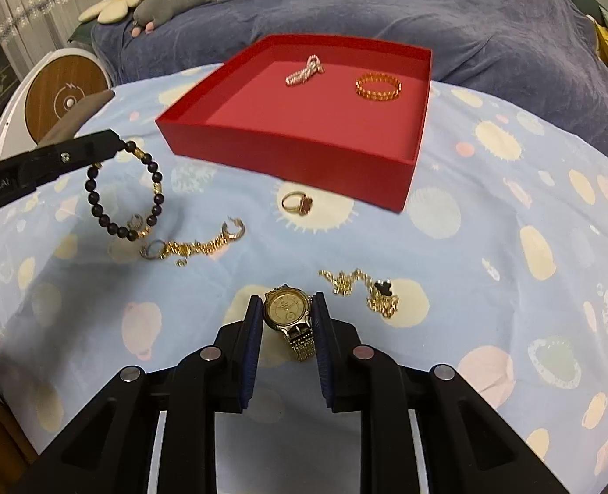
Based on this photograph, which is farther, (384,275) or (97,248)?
(97,248)

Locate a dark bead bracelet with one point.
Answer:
(125, 191)

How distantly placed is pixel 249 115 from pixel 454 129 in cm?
22.9

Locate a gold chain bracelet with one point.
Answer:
(197, 246)

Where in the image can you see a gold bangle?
(378,87)

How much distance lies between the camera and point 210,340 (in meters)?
0.16

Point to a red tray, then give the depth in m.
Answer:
(285, 142), 0.181 m

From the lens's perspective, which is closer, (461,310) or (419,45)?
(461,310)

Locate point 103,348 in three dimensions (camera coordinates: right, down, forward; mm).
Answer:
(-152, 82, 155)

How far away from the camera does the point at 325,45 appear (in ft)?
0.98

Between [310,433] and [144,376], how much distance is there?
0.11 meters

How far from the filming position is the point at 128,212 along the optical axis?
0.22 meters

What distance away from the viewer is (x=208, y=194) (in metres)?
0.22

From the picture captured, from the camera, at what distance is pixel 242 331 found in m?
0.09

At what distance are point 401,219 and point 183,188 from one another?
190 millimetres

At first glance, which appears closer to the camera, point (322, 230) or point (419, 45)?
point (322, 230)

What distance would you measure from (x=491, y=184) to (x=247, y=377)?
242 millimetres

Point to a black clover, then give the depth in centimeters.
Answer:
(384,289), 16.7 centimeters

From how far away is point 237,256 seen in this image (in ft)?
0.62

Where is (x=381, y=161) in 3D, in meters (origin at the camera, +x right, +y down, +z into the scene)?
(0.049, -0.053, 0.158)

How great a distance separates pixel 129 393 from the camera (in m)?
0.05

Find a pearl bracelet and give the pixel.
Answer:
(304, 70)

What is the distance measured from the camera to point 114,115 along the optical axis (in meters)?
0.34
